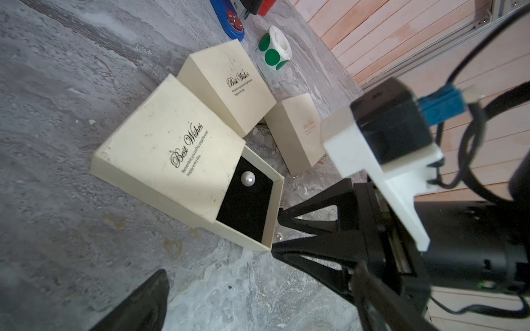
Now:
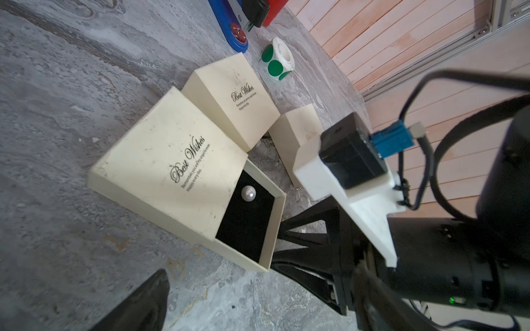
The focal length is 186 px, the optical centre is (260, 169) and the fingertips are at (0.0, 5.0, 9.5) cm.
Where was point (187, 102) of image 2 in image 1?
[184, 90]
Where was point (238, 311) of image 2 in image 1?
[234, 291]
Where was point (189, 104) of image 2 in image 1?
[187, 91]
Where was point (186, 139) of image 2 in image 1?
[184, 125]
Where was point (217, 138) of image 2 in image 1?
[214, 125]
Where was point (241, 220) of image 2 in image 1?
[241, 204]
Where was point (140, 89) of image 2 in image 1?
[135, 74]
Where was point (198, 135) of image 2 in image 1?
[196, 121]
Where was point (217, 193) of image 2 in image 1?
[216, 178]
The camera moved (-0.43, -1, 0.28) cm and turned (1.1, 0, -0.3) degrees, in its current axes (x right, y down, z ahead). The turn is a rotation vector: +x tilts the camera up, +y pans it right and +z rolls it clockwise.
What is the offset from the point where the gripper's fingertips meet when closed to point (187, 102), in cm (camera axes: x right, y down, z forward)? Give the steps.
In image 1: (184, 90)
Lens distortion: small
With the camera's turn undone = (184, 90) rotated by (-1.1, 0, 0.3) degrees = (185, 94)
Parallax in y = 94 - 102 = -8 px, too small to triangulate
Depth ~ 14.0 cm
Right of the camera ~ -5.5 cm
Down from the camera ~ -4.7 cm
Offset = (right, down, depth) - fingertips = (-5.5, -4.7, 14.0) - (0.0, 5.0, 9.5) = (-5.5, -9.7, 4.5) cm
Between the fingers? no
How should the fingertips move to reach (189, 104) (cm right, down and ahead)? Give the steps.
In image 1: (187, 91)
Lens distortion: small, but non-square pixels can throw off triangulation
Depth ~ 14.2 cm
Right of the camera ~ -5.4 cm
Down from the camera ~ -4.7 cm
Offset = (right, down, depth) - fingertips = (-5.4, -4.7, 14.2) - (0.0, 5.0, 9.5) = (-5.4, -9.7, 4.7) cm
Between the fingers? no
